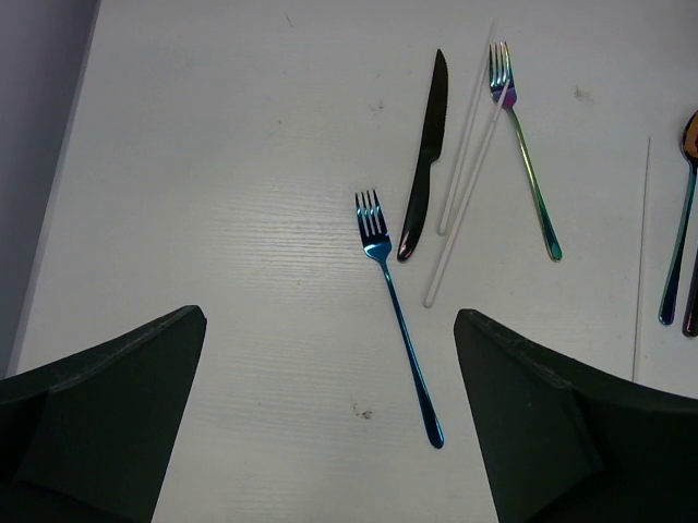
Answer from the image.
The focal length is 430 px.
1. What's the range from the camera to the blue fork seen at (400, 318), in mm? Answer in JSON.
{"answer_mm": 350}
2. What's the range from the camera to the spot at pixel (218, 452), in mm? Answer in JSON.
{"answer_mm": 327}
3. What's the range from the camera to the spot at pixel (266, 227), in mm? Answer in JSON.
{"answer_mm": 369}
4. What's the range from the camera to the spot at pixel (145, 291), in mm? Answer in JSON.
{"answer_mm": 356}
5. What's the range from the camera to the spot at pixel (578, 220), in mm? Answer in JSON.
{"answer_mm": 372}
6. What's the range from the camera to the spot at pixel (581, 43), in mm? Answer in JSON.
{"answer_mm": 414}
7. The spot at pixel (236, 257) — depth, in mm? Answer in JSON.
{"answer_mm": 363}
